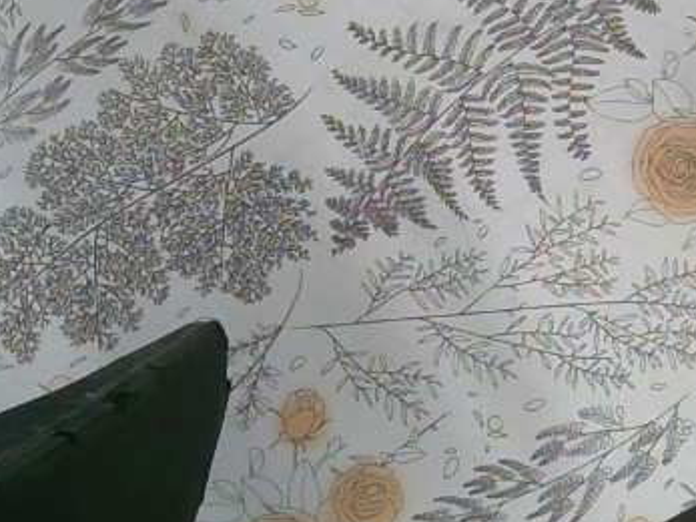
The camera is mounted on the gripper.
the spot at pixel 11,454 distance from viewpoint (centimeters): 9.4
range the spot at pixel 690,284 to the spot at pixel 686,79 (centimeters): 7.8
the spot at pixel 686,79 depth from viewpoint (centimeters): 31.1
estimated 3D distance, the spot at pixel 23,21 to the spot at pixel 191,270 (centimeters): 12.0
